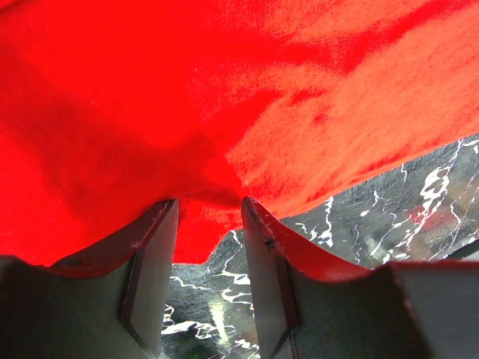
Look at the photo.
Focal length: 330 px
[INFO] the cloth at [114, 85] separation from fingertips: 67 mm
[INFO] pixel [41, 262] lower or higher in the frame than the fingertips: lower
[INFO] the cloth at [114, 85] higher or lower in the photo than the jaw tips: higher
